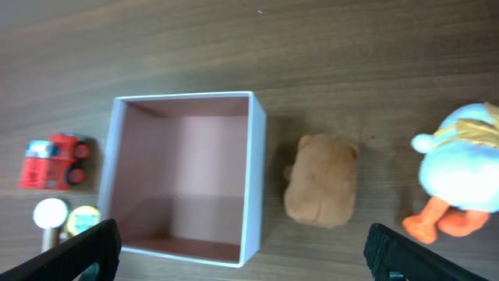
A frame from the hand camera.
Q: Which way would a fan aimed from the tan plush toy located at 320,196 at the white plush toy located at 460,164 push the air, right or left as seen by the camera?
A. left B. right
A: B
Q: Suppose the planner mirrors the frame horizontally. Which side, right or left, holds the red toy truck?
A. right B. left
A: A
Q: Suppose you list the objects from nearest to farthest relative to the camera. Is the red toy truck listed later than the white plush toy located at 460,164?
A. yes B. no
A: A
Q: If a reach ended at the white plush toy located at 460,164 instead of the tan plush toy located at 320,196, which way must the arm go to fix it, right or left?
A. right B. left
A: B
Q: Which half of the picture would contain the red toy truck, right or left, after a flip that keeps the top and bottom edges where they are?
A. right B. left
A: A
